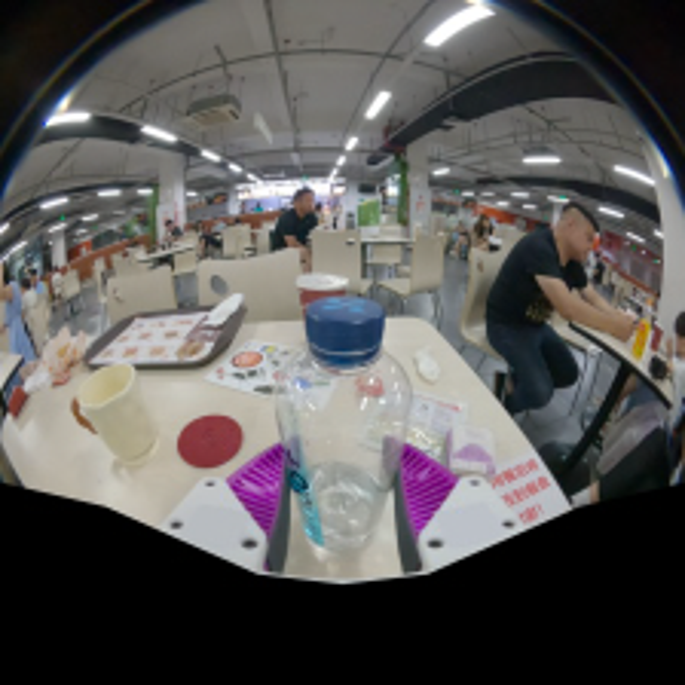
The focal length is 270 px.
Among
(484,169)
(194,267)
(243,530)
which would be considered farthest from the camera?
(484,169)

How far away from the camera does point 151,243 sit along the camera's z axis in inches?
211.56

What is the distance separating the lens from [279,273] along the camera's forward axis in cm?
81.9

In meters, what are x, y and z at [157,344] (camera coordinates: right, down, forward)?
(-0.413, 0.007, 0.485)

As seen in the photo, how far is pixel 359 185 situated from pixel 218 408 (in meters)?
8.521

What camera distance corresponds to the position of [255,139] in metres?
4.867

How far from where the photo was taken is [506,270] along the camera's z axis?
3.124 ft

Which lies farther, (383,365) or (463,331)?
(463,331)

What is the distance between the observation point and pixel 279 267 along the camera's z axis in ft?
2.672

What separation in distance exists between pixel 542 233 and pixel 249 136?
6620 millimetres

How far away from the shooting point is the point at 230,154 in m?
5.538

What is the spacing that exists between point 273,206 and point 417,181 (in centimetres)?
414.0

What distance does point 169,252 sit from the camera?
2330mm

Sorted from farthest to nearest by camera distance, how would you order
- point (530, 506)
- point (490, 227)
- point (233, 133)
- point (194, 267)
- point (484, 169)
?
point (484, 169)
point (233, 133)
point (490, 227)
point (194, 267)
point (530, 506)

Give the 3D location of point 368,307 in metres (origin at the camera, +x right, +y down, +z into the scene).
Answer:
(0.008, -0.012, 0.092)

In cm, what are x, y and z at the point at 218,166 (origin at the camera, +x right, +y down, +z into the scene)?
(-351.4, -488.2, 563.8)

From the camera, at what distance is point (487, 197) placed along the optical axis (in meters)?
6.758

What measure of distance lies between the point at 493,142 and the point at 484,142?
9.24 inches

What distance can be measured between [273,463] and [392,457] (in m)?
0.053

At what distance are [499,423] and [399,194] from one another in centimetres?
710.1

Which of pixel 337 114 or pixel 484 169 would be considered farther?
pixel 484 169

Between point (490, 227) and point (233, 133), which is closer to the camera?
point (490, 227)

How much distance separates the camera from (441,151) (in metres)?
5.334
